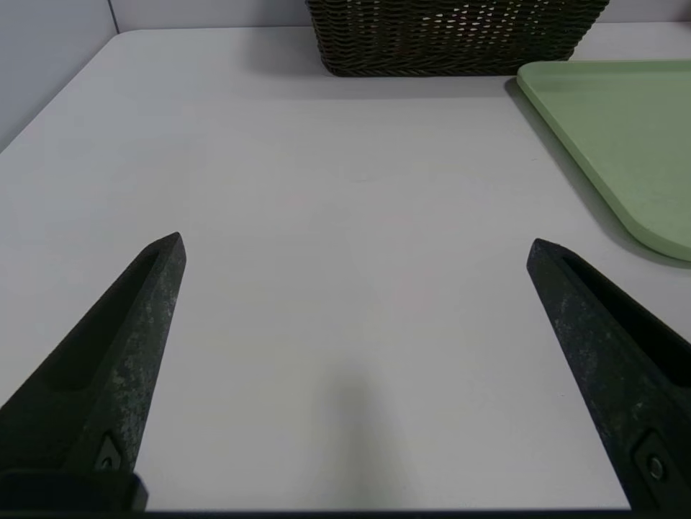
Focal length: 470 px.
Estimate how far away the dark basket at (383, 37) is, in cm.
42.9
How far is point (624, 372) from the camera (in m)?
0.082
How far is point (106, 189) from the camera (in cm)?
31.6
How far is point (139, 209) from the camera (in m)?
0.298
